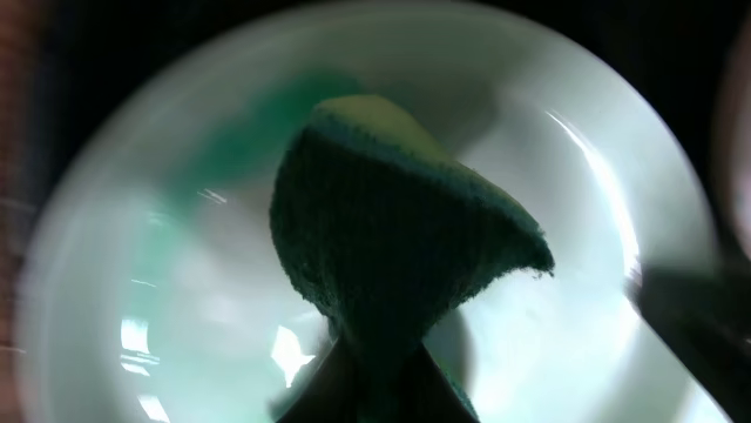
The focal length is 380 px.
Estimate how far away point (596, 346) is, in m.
0.143
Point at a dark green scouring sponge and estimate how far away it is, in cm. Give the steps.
Position in the image: (400, 233)
Edges: (293, 145), (444, 314)
Size in the image = √((444 − 293)² + (314 − 145)²) = 227 px
Real size ≈ 4.8 cm
Depth = focal length × real size ÷ size in the image = 380 × 4.8 ÷ 227 = 8.0 cm
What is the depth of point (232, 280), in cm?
11.5
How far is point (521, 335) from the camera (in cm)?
14.1
